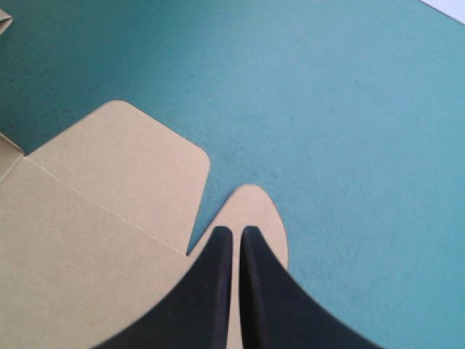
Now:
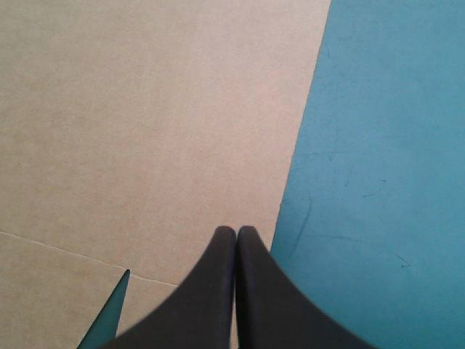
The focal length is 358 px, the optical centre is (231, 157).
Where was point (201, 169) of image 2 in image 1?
out of view
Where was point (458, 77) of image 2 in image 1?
out of view
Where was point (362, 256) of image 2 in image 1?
out of view
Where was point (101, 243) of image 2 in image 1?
out of view
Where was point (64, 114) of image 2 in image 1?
out of view
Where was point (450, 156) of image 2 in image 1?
out of view
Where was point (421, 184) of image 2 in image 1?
out of view
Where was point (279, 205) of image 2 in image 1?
out of view
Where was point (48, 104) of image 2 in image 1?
out of view
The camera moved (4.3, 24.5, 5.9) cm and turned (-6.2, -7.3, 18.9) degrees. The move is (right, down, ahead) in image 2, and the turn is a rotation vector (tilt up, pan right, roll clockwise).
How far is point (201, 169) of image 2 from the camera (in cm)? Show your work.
In image 1: out of view, so can't triangulate
Depth by eye ≈ 28.0 cm
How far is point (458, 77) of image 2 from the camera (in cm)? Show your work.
In image 1: out of view, so can't triangulate
Depth by eye ≈ 28.1 cm
